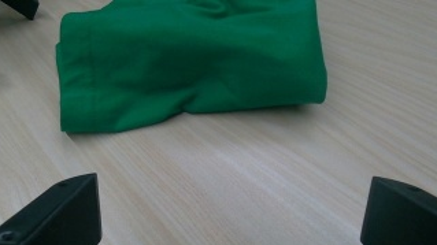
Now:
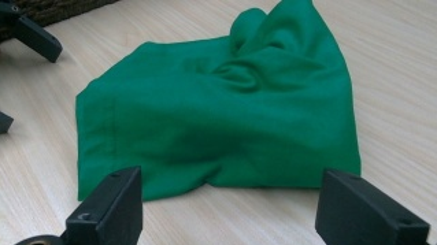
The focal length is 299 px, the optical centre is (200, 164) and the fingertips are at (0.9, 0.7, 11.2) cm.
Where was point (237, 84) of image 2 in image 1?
[208, 10]
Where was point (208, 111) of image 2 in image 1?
[180, 32]
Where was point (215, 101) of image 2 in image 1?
[186, 24]
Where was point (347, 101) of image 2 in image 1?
[311, 17]
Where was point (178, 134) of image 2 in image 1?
[153, 59]
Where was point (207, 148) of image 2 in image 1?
[181, 73]
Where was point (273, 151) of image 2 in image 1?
[243, 67]
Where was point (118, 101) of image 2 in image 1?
[93, 30]
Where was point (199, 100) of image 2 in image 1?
[170, 23]
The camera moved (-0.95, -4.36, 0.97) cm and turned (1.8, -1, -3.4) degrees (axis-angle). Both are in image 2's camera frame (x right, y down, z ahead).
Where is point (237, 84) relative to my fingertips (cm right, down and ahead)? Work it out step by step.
Same point in image 1: (208, 10)
Lens distortion: small
Without the rotation = (208, 10) rotated by (-1.8, 1, 3.4) degrees = (222, 22)
Disparity in y = 22 − 84 = -62 px
Pixels from centre = 22 − 164 = -142 px
Depth = (focal length × move down − pixels from centre × move ahead) / disparity = (299 × (-4.36) − (-142) × 0.97) / (-62) = (-1303.64 − (-137.74)) / (-62) = -1165.9 / (-62) = 18.8 cm
Right of the camera = (x − centre x) × depth / focal length = (237 − 200) × 18.8 / 299 = 2.3 cm
Down from the camera = (y − centre y) × depth / focal length = (84 − 164) × 18.8 / 299 = -5.0 cm
Offset = (right, down, depth) − fingertips = (2.3, -5.0, 18.8) − (0.9, 0.7, 11.2) = (1.4, -5.7, 7.6) cm
Would the fingertips close on that exact spot? no
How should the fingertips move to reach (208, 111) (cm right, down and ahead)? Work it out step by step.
Same point in image 1: (180, 32)
Lens distortion: small
Without the rotation = (180, 32) rotated by (-1.8, 1, 3.4) degrees = (193, 42)
Disparity in y = 42 − 111 = -69 px
Pixels from centre = 42 − 164 = -122 px
Depth = (focal length × move down − pixels from centre × move ahead) / disparity = (299 × (-4.36) − (-122) × 0.97) / (-69) = (-1303.64 − (-118.34)) / (-69) = -1185.3 / (-69) = 17.2 cm
Right of the camera = (x − centre x) × depth / focal length = (208 − 200) × 17.2 / 299 = 0.5 cm
Down from the camera = (y − centre y) × depth / focal length = (111 − 164) × 17.2 / 299 = -3.0 cm
Offset = (right, down, depth) − fingertips = (0.5, -3.0, 17.2) − (0.9, 0.7, 11.2) = (-0.4, -3.7, 6.0) cm
Would the fingertips close on that exact spot? no
